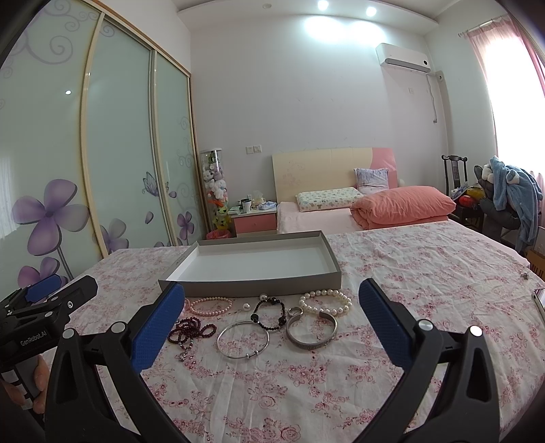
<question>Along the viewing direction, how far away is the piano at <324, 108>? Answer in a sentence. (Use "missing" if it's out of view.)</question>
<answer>missing</answer>
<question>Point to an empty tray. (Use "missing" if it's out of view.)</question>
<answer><191, 285></answer>
